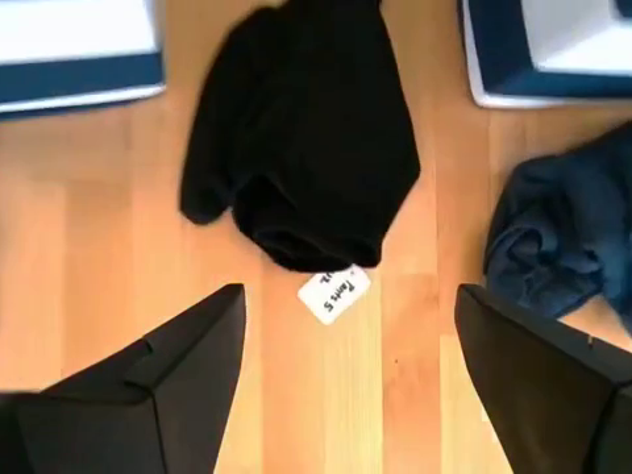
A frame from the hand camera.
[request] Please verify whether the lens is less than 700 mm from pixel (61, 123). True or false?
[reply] True
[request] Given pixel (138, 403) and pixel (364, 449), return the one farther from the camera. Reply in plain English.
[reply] Pixel (364, 449), I'd say.
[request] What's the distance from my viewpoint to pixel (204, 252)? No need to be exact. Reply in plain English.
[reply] Roughly 331 mm.
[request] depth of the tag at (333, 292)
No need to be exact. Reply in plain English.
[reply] About 340 mm.
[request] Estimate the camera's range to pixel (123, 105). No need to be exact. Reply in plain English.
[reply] Approximately 331 mm.
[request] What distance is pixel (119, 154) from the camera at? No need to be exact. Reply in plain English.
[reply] About 327 mm from the camera.
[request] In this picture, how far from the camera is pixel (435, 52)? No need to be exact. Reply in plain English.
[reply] Roughly 371 mm.
